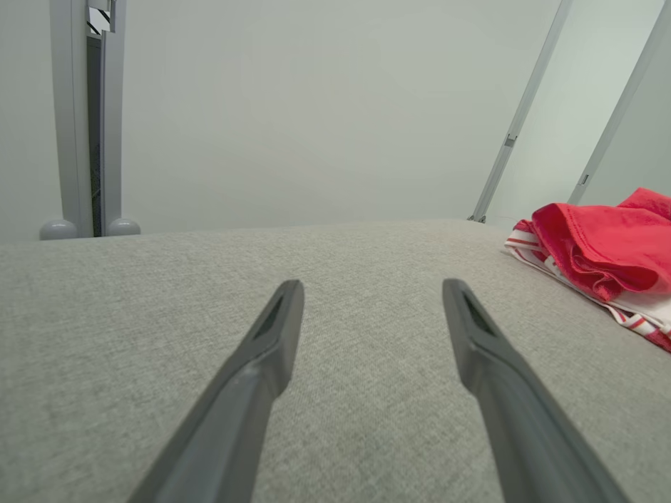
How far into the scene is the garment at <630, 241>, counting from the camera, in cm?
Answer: 28.9cm
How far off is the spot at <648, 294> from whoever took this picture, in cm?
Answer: 25.4cm
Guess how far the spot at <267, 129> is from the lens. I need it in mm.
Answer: 578mm
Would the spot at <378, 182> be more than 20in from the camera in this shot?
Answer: yes
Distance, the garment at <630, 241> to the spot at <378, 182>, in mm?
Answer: 538mm
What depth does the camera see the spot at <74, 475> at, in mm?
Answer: 95mm
